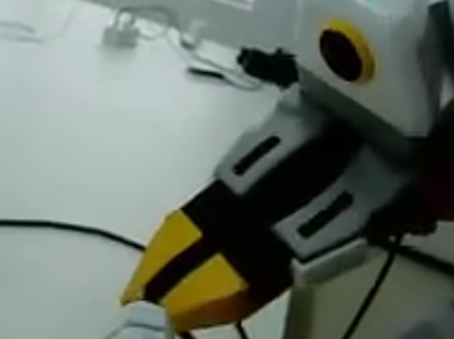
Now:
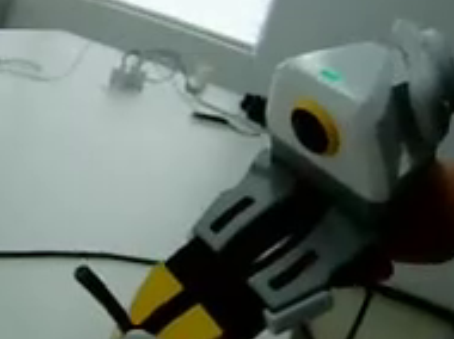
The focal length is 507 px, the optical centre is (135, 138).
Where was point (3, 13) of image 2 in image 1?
out of view
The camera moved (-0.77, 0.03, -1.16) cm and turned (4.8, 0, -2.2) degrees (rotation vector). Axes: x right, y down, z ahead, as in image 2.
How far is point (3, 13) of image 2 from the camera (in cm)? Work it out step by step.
In image 1: out of view, so can't triangulate
Estimated depth ~ 285.7 cm
